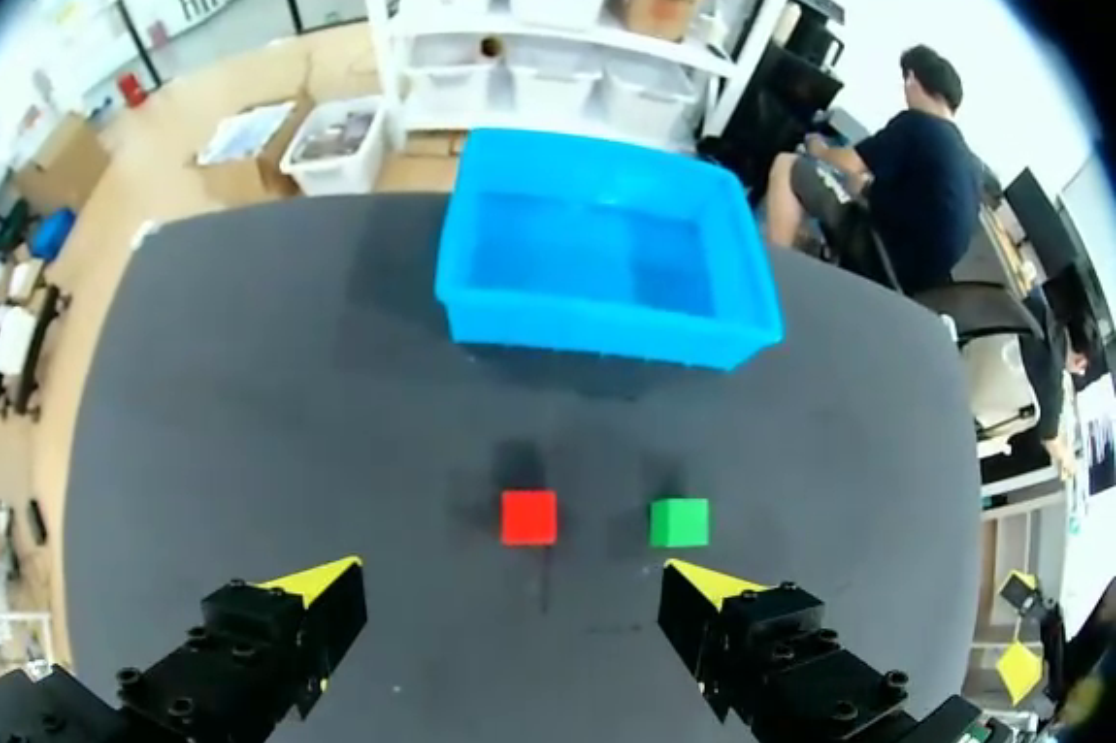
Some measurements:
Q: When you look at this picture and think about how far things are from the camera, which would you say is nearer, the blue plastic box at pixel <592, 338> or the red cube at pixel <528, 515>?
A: The red cube.
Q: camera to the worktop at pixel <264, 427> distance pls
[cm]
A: 25.8cm.
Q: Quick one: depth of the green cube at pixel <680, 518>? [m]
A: 0.236m.
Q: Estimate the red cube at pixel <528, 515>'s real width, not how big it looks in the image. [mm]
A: 33mm.
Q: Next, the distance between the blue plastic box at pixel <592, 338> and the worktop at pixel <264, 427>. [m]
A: 0.241m.
